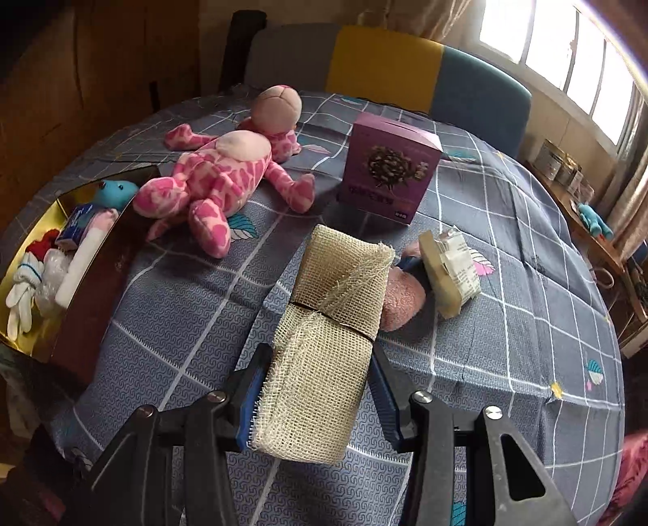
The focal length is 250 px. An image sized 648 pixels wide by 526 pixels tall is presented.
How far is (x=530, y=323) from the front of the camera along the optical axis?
0.772 ft

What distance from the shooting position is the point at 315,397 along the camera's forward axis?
0.09 meters

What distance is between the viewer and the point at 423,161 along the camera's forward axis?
0.23 meters

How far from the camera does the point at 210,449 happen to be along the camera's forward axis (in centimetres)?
5.2

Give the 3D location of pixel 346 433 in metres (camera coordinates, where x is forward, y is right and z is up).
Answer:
(0.091, 0.012, -0.064)

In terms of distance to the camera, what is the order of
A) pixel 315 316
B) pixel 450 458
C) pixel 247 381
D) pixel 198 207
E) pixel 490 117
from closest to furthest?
pixel 450 458
pixel 247 381
pixel 315 316
pixel 198 207
pixel 490 117

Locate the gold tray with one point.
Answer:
[39, 342]

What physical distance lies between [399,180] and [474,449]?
27.2cm

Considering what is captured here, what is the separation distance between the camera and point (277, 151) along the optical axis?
1.097 ft

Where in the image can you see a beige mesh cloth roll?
[324, 344]

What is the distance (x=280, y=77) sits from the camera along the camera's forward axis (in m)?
0.71

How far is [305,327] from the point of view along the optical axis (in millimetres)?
103

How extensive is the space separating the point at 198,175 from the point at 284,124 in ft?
0.47

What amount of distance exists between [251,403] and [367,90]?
0.94 meters

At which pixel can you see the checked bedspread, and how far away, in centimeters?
(506, 324), 23.6 centimeters

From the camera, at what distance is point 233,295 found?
0.22 m

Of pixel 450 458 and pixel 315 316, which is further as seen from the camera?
pixel 315 316

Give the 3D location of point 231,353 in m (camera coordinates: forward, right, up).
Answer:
(0.186, -0.070, -0.057)

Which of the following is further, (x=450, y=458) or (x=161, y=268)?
(x=161, y=268)

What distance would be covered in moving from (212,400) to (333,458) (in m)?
0.06
